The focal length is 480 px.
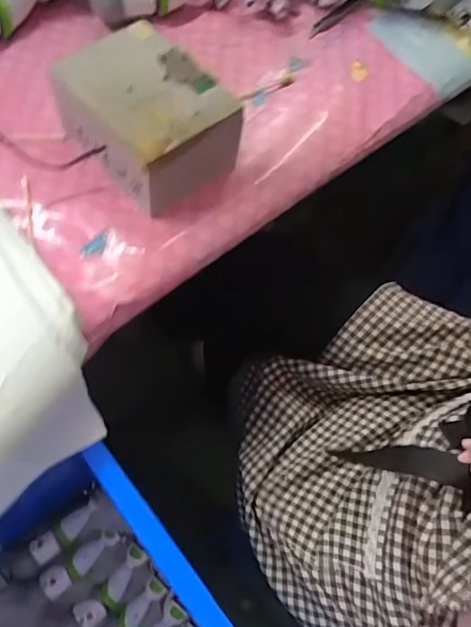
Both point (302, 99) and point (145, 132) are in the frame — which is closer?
point (145, 132)

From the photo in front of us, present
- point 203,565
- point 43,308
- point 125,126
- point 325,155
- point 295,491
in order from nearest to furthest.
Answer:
1. point 43,308
2. point 125,126
3. point 325,155
4. point 295,491
5. point 203,565

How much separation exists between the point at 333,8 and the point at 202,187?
0.27 meters

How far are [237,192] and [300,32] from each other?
0.21 metres

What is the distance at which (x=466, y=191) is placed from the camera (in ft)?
3.52

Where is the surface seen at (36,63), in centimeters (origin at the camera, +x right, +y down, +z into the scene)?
(-18.7, -23.1, 44.3)

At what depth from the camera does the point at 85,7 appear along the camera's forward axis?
0.47 m

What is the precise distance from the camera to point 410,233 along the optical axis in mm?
1103

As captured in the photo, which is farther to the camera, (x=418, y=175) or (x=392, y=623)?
(x=418, y=175)

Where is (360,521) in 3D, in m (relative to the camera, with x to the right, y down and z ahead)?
(0.106, 0.183, 0.420)

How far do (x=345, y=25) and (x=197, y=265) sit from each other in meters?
0.31

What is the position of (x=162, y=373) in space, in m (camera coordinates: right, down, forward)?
(-0.167, 0.138, 1.048)

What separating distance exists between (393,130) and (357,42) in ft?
0.35

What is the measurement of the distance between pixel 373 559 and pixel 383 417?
0.14 m

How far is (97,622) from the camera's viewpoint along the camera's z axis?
1.626 ft

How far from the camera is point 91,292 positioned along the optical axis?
333 mm

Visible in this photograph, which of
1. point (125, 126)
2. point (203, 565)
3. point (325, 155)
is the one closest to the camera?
point (125, 126)

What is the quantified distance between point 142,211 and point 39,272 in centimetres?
9.9

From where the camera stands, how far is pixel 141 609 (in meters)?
0.51

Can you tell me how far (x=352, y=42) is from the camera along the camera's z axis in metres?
0.49

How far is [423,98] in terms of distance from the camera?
47.4cm

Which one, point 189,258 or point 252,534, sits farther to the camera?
point 252,534

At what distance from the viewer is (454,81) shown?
499 mm
